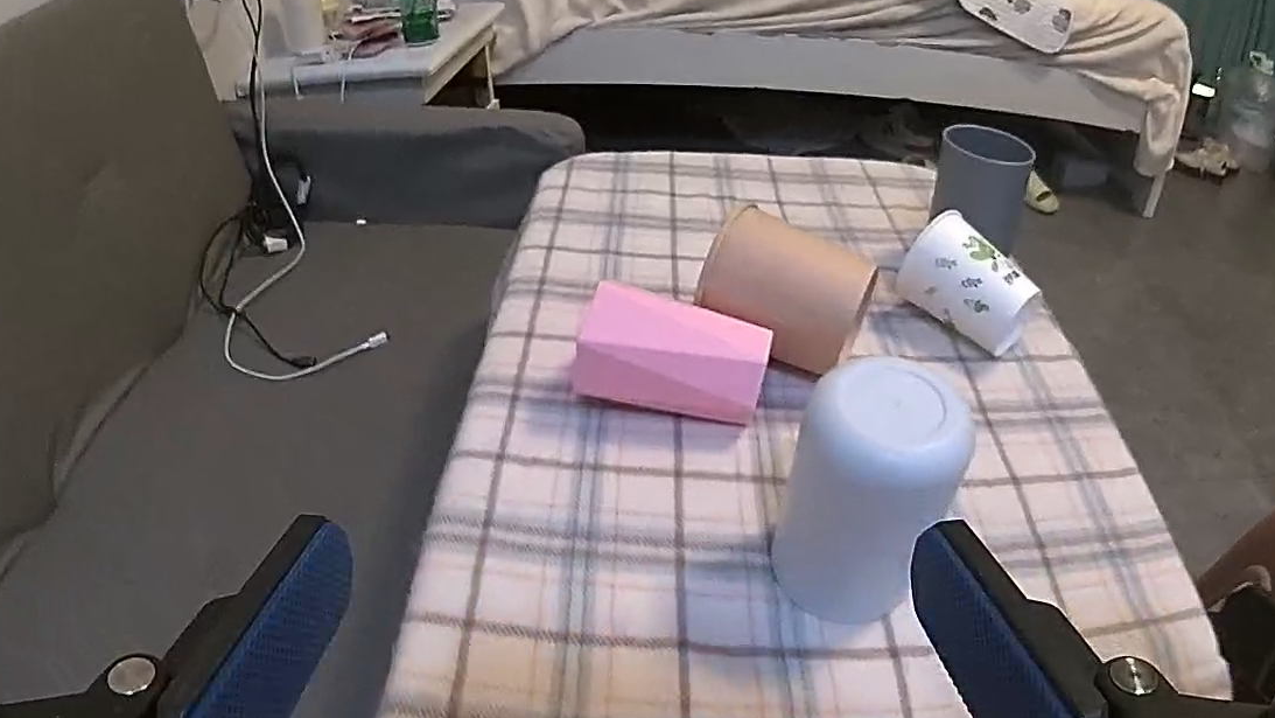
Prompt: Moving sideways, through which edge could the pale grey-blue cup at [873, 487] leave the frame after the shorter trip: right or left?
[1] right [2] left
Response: 1

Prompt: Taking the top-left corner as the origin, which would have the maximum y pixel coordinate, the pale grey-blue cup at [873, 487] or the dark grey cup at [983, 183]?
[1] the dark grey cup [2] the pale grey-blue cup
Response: 2

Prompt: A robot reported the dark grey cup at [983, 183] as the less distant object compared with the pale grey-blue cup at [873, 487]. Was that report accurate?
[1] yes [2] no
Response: 2

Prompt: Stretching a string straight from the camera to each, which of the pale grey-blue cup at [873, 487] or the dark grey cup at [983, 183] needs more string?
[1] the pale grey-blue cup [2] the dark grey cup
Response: 2

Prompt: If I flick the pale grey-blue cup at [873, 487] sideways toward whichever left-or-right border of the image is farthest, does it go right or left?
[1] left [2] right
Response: 1

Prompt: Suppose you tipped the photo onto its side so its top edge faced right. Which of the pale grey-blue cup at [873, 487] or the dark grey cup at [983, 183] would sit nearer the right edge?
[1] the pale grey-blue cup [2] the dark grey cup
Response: 2

